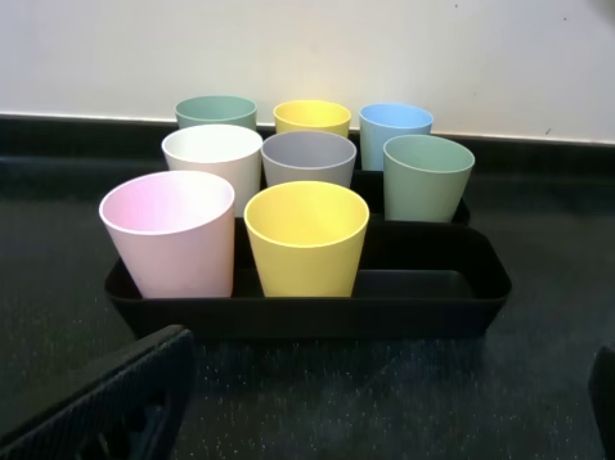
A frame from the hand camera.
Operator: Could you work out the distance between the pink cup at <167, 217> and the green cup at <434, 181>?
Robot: about 20.4 cm
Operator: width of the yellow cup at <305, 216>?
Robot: about 6.8 cm
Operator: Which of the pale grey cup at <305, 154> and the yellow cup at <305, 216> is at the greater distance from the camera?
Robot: the pale grey cup
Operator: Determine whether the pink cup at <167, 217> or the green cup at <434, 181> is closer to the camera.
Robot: the pink cup
